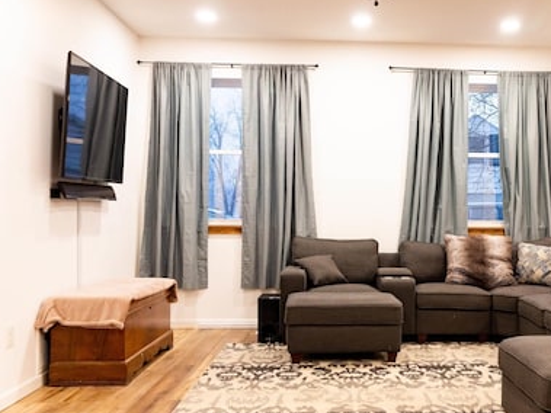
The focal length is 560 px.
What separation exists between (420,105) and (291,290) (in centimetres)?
239

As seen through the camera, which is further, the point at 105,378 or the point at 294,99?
the point at 294,99

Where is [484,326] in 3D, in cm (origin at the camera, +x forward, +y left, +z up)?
(464, -184, -105)

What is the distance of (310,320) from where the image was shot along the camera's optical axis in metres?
4.10

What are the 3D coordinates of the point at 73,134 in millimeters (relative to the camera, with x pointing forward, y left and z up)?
(4032, 1349, 477)

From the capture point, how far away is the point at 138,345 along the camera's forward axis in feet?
13.4

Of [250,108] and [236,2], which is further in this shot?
[250,108]

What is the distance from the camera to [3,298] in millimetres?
3458

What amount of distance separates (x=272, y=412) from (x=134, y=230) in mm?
3138

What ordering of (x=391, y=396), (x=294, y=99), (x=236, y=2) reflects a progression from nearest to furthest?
(x=391, y=396), (x=236, y=2), (x=294, y=99)

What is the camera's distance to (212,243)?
19.0 ft

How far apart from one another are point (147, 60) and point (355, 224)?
2.67m

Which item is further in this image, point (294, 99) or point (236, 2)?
point (294, 99)

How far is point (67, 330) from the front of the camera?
152 inches

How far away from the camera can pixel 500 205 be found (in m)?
5.64

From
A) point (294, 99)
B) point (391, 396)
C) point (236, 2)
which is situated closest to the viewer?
point (391, 396)

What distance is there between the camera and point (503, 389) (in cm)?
272

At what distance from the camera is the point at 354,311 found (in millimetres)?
4066

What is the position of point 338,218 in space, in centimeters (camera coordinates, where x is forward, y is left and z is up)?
(570, -65, -13)

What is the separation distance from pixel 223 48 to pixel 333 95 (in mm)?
1210

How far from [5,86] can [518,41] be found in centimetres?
456

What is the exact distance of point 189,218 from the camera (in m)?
5.68

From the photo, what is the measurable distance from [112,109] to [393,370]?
2967 mm
